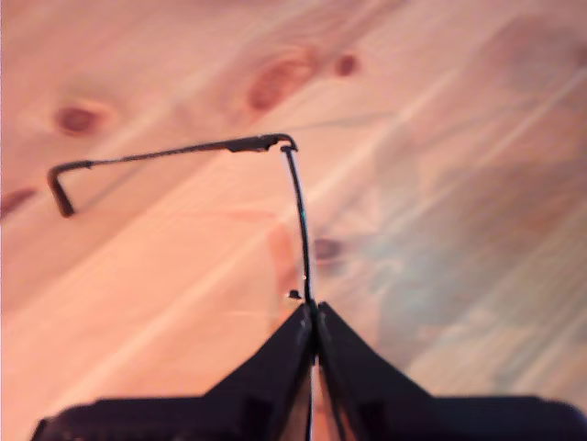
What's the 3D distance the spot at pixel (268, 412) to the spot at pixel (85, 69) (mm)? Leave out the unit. 239
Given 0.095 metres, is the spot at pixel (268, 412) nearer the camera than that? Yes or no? Yes
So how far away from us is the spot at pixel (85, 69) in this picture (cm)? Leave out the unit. 24.0
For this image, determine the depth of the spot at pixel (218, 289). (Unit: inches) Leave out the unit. 7.9
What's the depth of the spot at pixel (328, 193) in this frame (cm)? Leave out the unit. 21.1
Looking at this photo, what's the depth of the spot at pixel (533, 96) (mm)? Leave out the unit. 217
